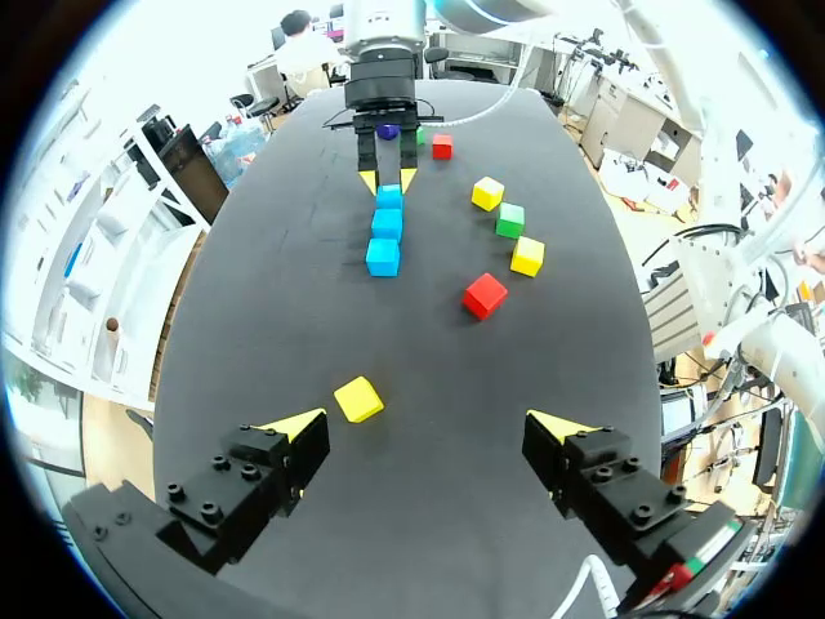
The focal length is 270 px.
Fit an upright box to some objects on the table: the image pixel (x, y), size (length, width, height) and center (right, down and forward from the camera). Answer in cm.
1. red cube: [486, 294]; [3.5, 3.4, 2.8]; [7.3, -1.0, 26.8] cm
2. yellow cube: [527, 253]; [3.4, 3.3, 3.0]; [12.8, -5.8, 28.6] cm
3. blue cube: [383, 255]; [3.4, 3.2, 2.7]; [-3.1, -5.5, 29.5] cm
4. blue cube: [387, 223]; [3.4, 3.3, 2.8]; [-2.9, -9.5, 31.3] cm

